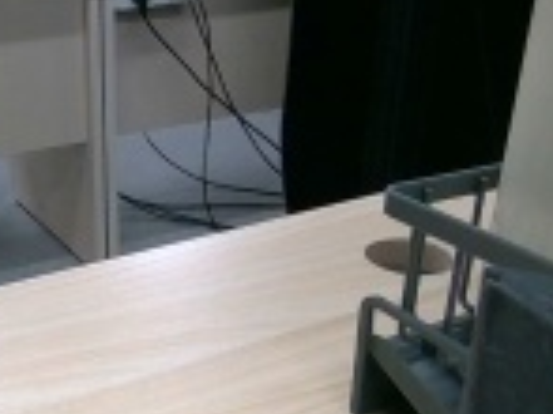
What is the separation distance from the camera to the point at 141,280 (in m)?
0.462

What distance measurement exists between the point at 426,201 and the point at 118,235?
5.861 ft

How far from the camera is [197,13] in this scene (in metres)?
1.737

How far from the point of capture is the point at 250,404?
358 millimetres

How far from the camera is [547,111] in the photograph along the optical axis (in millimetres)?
290

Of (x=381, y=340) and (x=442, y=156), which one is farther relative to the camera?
(x=442, y=156)

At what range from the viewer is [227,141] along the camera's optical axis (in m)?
2.630

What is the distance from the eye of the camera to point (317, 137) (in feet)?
5.542

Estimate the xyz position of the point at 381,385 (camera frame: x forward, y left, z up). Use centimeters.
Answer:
(35.1, -4.1, -7.4)

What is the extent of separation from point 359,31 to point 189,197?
85.4cm

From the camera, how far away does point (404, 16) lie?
4.987 feet

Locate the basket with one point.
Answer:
[430,205]

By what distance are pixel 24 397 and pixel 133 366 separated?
5.5cm

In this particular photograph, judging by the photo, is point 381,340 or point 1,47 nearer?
point 381,340

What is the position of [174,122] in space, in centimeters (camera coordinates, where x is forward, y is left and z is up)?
(182.9, 22.9, 18.9)

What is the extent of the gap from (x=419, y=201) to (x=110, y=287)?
7.68 inches

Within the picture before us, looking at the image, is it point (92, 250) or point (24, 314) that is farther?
point (92, 250)

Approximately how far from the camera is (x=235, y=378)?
1.233 feet
